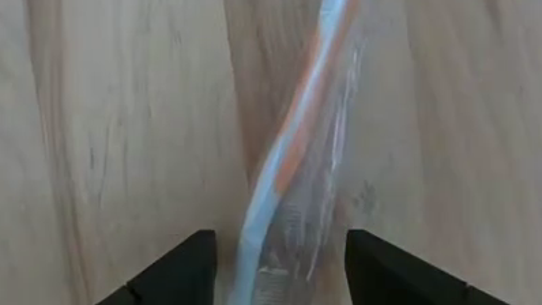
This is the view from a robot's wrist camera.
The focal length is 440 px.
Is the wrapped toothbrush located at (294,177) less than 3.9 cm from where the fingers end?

yes

